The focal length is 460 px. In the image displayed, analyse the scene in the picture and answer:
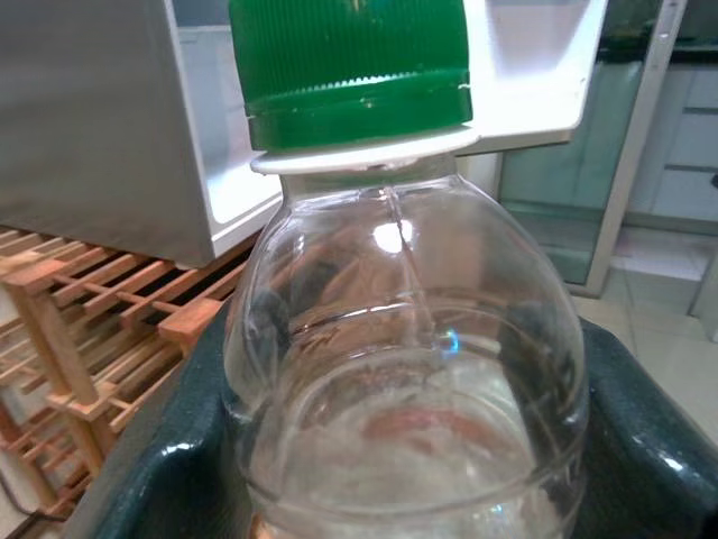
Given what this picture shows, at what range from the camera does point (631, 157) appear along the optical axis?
4.322ft

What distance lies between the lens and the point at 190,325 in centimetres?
37.0

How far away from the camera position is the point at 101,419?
1.887 ft

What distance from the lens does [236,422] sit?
6.3 cm

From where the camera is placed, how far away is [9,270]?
18.87 inches

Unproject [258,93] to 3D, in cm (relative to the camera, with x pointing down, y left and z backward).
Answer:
(-2.3, 1.4, -6.1)

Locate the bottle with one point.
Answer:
(404, 370)

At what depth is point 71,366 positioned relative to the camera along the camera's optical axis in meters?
0.533

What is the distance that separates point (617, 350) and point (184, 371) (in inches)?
2.62

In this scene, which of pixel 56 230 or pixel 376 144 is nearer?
pixel 376 144

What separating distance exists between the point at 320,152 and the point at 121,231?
523 millimetres

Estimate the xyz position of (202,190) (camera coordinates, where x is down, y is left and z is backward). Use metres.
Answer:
(-0.078, 0.157, -0.444)

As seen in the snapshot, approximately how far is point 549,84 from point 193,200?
0.650 m

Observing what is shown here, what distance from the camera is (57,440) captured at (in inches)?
29.90

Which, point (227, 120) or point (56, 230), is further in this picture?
point (227, 120)

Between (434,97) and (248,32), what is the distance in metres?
0.028

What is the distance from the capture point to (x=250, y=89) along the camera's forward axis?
0.204 feet

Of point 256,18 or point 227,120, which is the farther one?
point 227,120
